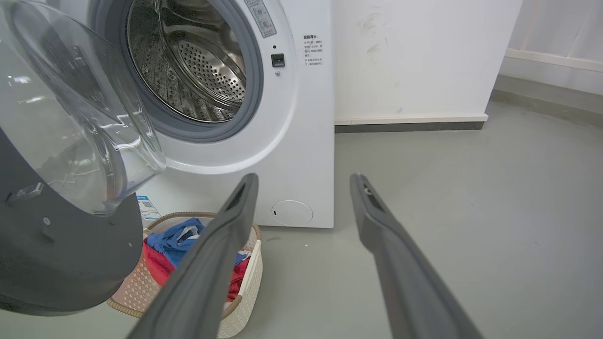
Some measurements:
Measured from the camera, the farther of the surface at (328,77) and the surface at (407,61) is the surface at (407,61).
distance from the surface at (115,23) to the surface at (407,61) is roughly 0.923 m
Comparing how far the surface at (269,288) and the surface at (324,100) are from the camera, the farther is the surface at (269,288).
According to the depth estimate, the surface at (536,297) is 0.493 m from the camera.
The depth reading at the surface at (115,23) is 0.436 m.
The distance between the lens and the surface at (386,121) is 1.060 m.
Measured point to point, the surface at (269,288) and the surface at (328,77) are 0.503 m apart.
